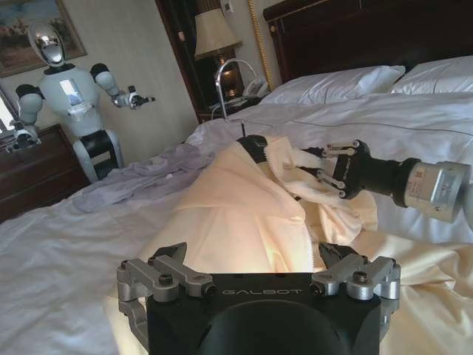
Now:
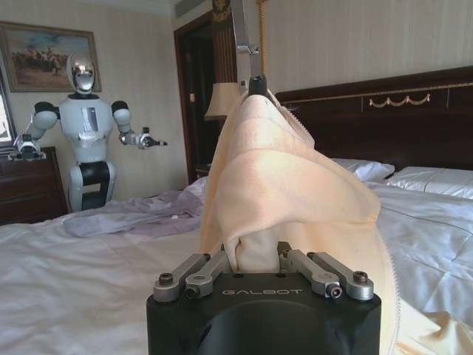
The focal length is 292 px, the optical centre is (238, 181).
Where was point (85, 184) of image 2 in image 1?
[93, 156]
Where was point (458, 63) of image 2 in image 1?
out of view
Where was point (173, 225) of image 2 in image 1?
[169, 184]
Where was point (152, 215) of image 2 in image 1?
[151, 177]
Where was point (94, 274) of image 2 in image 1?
[99, 248]
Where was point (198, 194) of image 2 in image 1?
[198, 143]
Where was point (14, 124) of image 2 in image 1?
[16, 110]
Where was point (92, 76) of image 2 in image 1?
[59, 44]
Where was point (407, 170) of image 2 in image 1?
[418, 68]
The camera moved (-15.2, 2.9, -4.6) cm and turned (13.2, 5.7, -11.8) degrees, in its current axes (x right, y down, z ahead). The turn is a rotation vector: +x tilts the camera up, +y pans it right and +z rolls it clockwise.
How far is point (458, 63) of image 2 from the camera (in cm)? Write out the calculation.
Match in image 1: out of view, so can't triangulate
Estimated depth ~ 153.0 cm
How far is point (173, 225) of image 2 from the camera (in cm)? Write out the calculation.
Match in image 1: (169, 184)
Lens distortion: small
Without the rotation = (169, 184) rotated by (-13.2, -5.7, 11.8) degrees = (129, 235)
Parallax in x = 129 - 173 = -44 px
Pixels from centre = 129 - 238 = -109 px
Depth = (focal length * move right - pixels from centre * move ahead) / parallax = (292 * (-15.2) - (-109) * (-4.6)) / (-44) = (-4438.4 - 501.4) / (-44) = -4939.8 / (-44) = 112.3 cm
